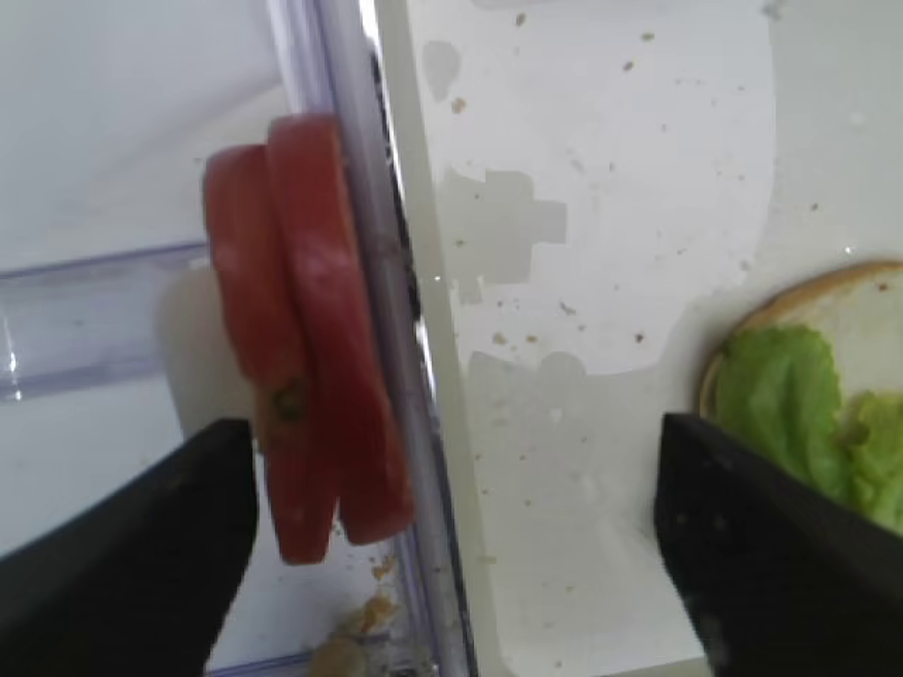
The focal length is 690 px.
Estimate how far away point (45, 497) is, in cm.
20.1
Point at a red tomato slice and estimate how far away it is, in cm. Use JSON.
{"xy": [264, 330], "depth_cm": 13.3}
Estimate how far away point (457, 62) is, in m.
0.174
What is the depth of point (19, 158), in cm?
17.3
